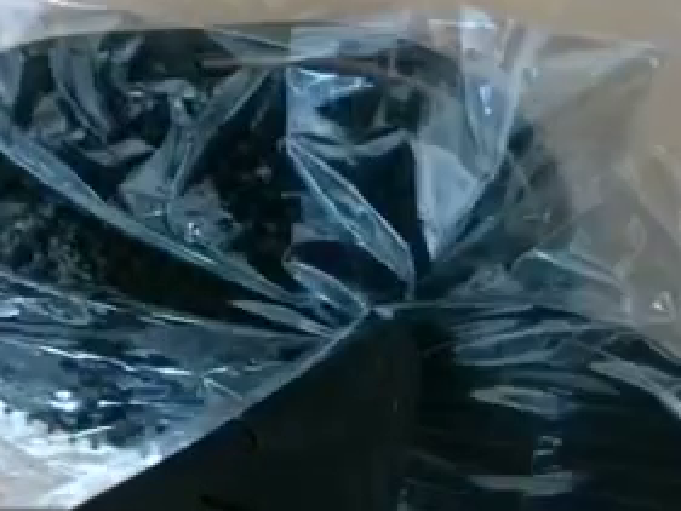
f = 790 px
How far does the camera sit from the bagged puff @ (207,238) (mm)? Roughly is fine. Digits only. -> 113
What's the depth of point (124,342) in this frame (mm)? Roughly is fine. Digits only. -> 122
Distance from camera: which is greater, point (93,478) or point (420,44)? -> point (93,478)
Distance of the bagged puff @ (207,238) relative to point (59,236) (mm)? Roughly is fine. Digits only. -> 21
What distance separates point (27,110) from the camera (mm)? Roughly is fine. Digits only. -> 113
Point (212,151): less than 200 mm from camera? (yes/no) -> yes
